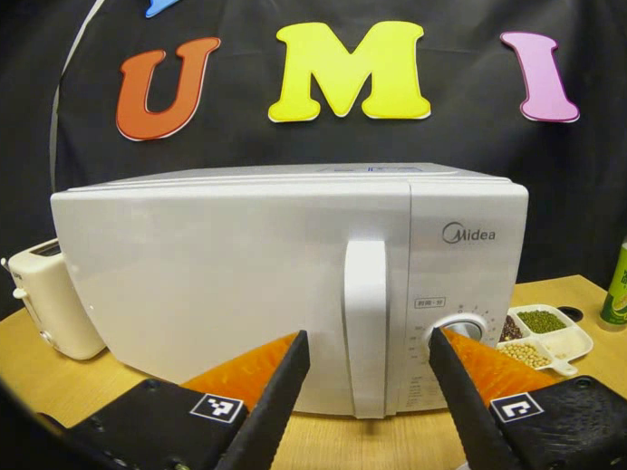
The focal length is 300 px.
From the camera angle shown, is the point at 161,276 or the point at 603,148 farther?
the point at 603,148

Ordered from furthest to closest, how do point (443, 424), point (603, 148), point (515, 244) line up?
point (603, 148)
point (443, 424)
point (515, 244)

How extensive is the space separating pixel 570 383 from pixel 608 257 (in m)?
0.745

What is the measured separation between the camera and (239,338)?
7.28 inches

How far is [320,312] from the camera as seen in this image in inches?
6.56

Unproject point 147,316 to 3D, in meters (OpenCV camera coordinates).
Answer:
(-0.138, 0.076, 0.199)

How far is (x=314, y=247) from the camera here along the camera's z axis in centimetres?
15.4

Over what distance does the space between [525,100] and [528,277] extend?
0.449m

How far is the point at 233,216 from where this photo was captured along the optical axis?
157 mm

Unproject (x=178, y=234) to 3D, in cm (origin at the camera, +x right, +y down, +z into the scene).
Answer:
(-8.4, 0.1, 16.7)

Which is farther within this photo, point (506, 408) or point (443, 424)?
point (443, 424)

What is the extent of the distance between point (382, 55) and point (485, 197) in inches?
21.15

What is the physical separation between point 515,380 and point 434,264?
8.3cm

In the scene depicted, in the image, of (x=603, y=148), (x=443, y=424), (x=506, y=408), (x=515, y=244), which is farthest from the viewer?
(x=603, y=148)

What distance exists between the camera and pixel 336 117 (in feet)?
1.741

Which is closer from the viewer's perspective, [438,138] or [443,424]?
[443,424]

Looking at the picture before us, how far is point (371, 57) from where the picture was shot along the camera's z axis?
0.490m

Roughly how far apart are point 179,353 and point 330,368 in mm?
127

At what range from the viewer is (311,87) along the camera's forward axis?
20.77 inches

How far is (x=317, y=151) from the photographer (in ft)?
1.803

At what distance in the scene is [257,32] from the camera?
50.7 centimetres

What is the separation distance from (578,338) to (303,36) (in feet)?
2.624

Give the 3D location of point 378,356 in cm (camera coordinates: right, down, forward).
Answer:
(3.3, 7.8, 14.7)
